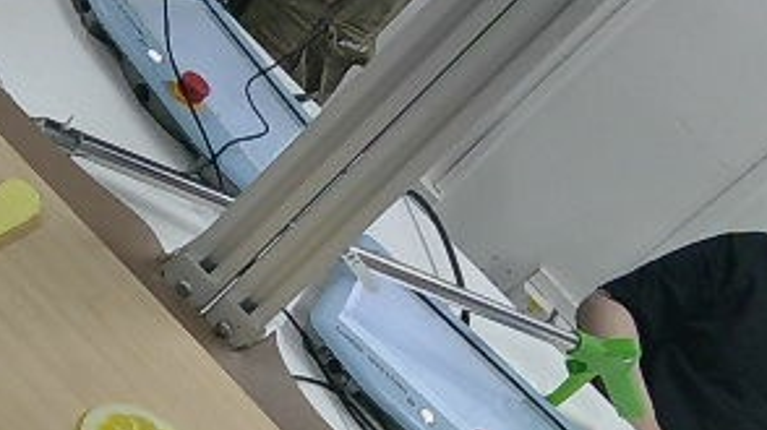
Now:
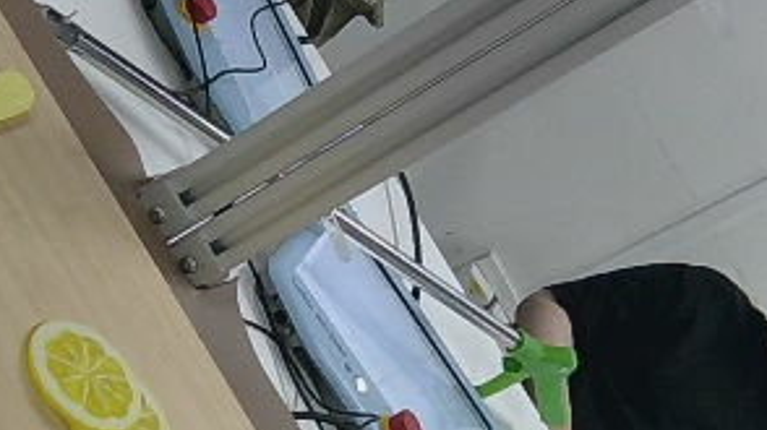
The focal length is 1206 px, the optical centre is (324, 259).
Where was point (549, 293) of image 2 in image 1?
[604, 292]
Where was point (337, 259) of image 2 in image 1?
[377, 298]
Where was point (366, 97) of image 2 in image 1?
[356, 128]
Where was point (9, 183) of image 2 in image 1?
[31, 286]
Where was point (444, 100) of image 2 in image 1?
[431, 113]
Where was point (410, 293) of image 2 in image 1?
[459, 318]
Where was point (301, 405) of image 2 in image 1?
out of view
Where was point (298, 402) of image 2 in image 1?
out of view
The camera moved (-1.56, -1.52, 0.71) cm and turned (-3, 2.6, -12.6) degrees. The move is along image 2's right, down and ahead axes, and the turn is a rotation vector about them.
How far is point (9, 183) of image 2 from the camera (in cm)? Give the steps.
Match in image 1: (31, 286)
Lens distortion: small
With the camera's turn undone = (31, 286) rotated by (3, -2.6, 12.6) degrees = (-20, 152)
Shift in y = 152 - 183 = -31 px
Pixels from centre = 152 - 259 = -107 px
Depth = (focal length * move down - pixels from centre * move ahead) / shift = (1206 * (-1.52) - (-107) * 0.71) / (-31) = (-1833.12 - (-75.97)) / (-31) = -1757.15 / (-31) = 56.7 cm
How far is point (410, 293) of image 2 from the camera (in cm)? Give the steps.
Match in image 1: (459, 318)
Lens distortion: small
With the camera's turn undone = (459, 318) rotated by (3, -2.6, 12.6) degrees = (395, 277)
Shift in y = 277 - 293 = -16 px
Pixels from centre = 277 - 259 = 18 px
Depth = (focal length * move down - pixels from centre * move ahead) / shift = (1206 * (-1.52) - 18 * 0.71) / (-16) = (-1833.12 - 12.78) / (-16) = -1845.9 / (-16) = 115.4 cm
